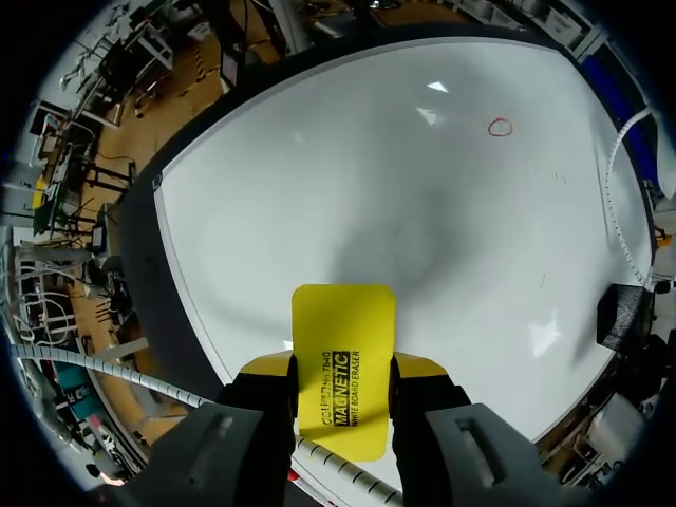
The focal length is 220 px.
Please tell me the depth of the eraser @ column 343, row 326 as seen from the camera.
9.1 cm.

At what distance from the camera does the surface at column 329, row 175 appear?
17.8 cm.

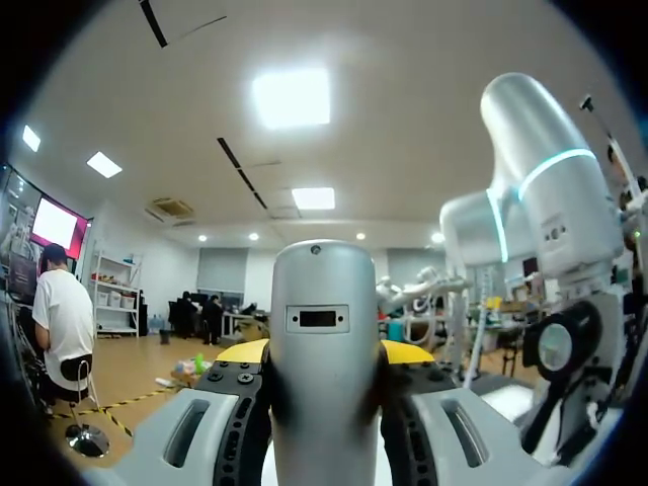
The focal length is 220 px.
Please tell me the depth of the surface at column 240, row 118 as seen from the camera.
162.8 cm.

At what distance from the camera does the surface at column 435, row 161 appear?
223.4 cm.

